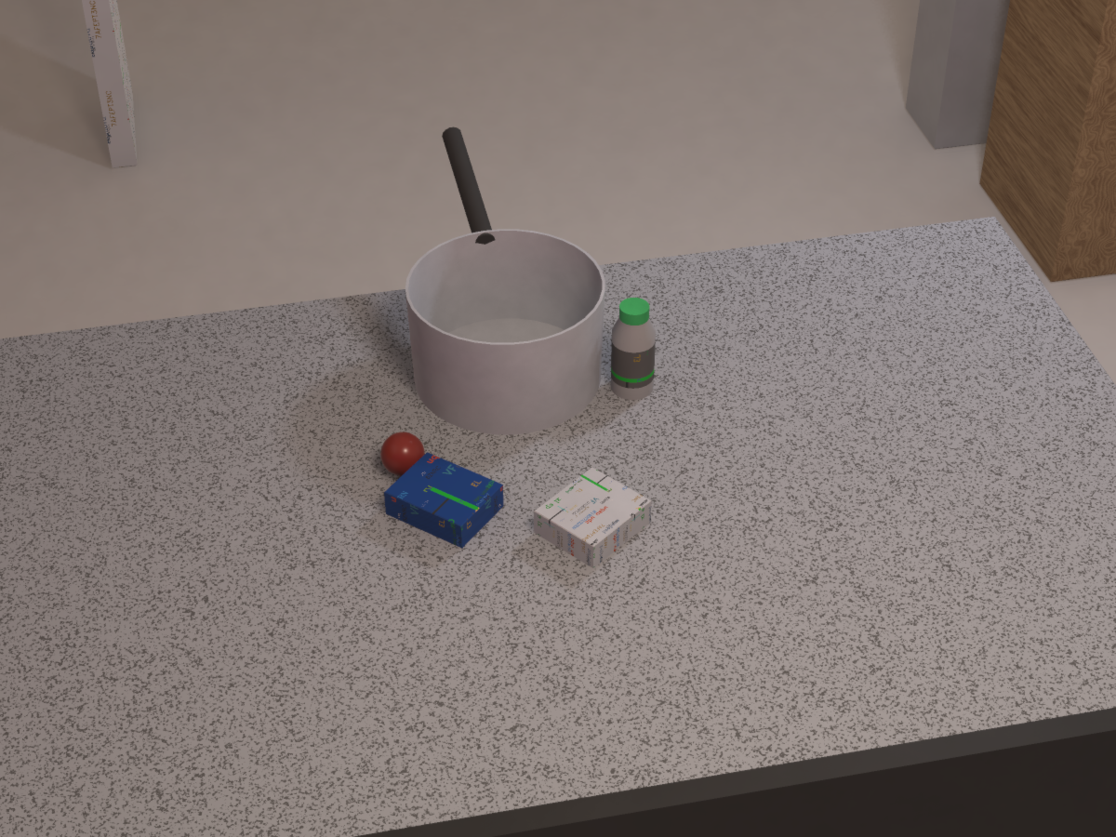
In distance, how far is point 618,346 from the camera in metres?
1.84

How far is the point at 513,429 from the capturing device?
6.017ft

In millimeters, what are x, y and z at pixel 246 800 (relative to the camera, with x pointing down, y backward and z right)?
(308, -1484, -251)

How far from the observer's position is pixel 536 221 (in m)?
3.27

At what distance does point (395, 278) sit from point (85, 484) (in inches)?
55.30

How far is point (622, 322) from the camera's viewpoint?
72.20 inches

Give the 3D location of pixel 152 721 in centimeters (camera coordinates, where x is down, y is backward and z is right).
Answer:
(25.5, -154.9, -34.1)

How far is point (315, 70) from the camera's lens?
12.155ft

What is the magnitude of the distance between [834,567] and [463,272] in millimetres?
518

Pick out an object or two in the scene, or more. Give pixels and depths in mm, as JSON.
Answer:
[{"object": "ball", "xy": [401, 452], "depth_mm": 1762}, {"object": "box", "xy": [592, 517], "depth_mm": 1701}]

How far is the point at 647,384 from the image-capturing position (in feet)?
6.15

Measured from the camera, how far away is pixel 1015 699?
5.134 ft

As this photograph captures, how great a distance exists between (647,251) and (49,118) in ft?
4.03

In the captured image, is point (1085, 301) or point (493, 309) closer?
point (493, 309)

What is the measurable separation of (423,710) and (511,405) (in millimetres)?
371

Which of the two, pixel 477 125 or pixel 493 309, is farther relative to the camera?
pixel 477 125

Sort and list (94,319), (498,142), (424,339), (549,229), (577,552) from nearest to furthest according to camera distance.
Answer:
(577,552) < (424,339) < (94,319) < (549,229) < (498,142)

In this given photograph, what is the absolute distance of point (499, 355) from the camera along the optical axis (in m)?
1.77
